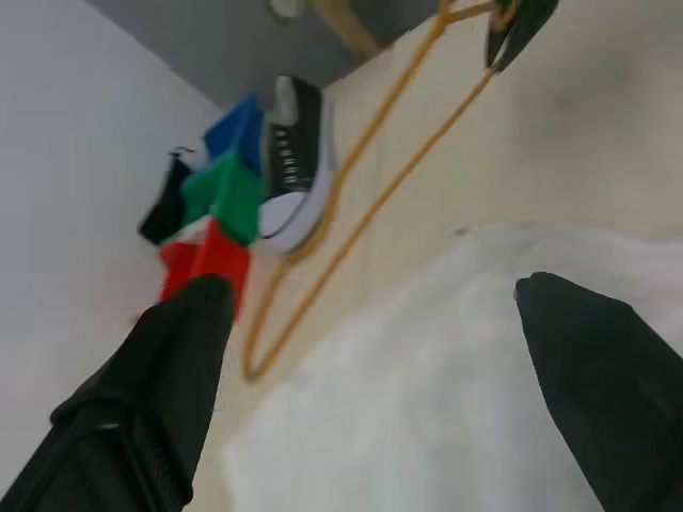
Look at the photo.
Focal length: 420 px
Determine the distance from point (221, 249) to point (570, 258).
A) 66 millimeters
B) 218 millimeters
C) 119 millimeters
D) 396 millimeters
D

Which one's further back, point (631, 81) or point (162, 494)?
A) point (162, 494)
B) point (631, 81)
B

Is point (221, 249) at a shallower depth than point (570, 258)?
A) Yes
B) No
B

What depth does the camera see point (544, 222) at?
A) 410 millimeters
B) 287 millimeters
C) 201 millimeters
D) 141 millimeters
B

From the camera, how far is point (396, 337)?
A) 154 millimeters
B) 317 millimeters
B

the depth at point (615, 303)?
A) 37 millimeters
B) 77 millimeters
B

